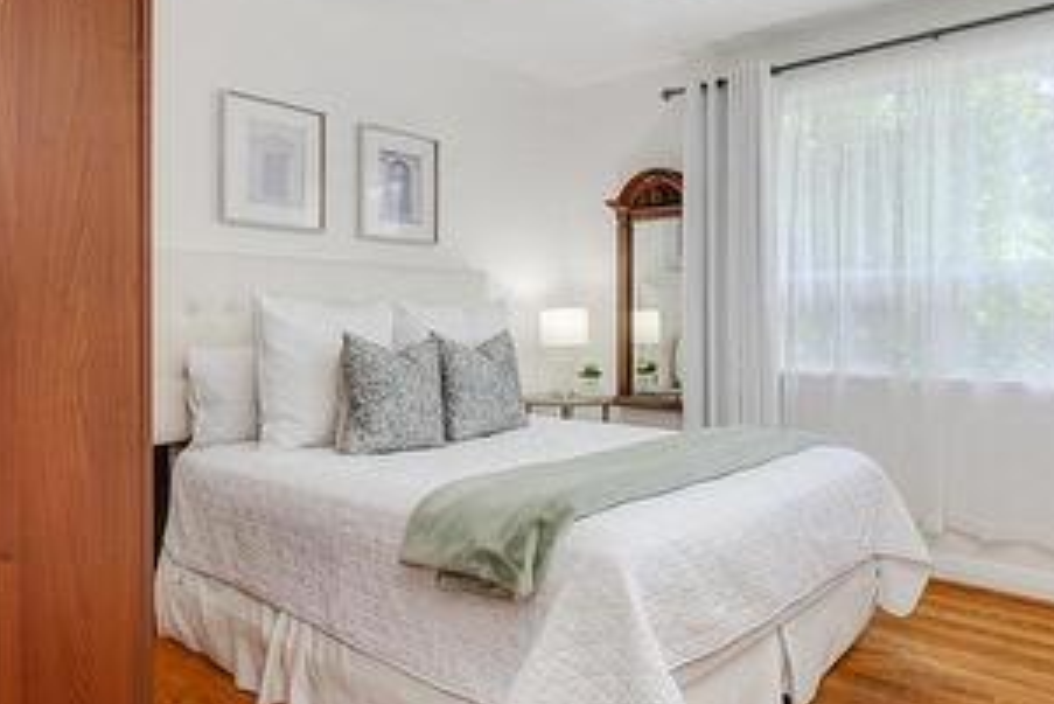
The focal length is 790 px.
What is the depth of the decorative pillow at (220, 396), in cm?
292.4
